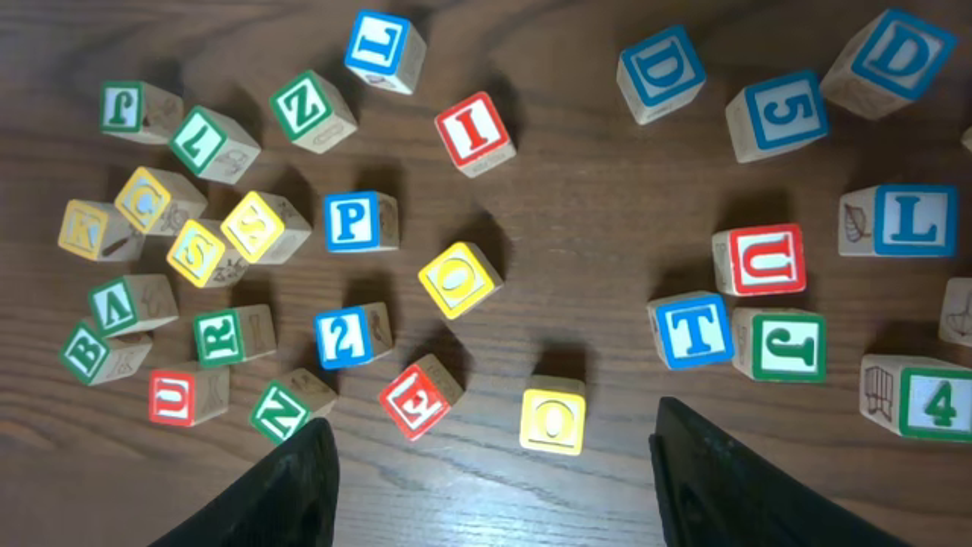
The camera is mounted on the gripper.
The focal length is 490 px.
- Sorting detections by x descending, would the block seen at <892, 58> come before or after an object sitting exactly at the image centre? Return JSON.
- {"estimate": "before"}
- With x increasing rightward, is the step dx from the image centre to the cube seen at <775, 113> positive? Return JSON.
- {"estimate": "yes"}
